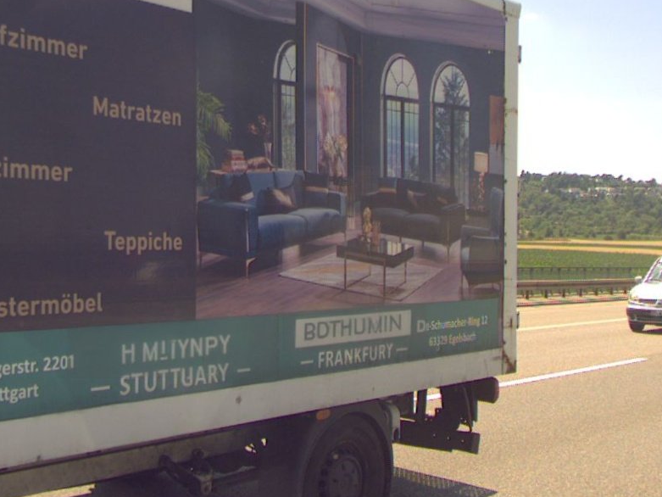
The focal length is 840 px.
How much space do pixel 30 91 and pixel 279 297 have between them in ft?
4.88

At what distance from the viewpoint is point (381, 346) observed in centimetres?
439

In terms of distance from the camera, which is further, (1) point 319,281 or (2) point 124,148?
(1) point 319,281

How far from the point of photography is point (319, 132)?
4.03 m

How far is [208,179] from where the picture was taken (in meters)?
3.50

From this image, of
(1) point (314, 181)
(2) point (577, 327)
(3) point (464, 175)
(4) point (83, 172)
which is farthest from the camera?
(2) point (577, 327)

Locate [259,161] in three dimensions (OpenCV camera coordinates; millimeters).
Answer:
(-316, -371, 3722)

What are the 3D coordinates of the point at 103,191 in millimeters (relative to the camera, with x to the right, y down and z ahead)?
(-852, -209, 3083)

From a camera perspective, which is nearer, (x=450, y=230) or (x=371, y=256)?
(x=371, y=256)

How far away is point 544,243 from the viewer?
18.3ft

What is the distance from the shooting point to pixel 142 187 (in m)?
3.23

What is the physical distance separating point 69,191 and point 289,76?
1.29 meters

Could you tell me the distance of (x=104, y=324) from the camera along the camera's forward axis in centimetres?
307

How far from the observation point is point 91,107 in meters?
3.03

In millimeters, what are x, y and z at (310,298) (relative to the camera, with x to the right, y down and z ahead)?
(-100, 222, 3994)

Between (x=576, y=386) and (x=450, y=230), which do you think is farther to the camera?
(x=576, y=386)

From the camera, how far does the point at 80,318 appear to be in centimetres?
299

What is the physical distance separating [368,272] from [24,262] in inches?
77.4

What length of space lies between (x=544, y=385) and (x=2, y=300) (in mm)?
8513

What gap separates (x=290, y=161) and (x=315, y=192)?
0.22 meters

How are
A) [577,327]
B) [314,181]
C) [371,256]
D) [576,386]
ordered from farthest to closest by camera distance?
[577,327] → [576,386] → [371,256] → [314,181]

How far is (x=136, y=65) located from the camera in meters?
3.18

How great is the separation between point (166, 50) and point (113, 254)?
84cm
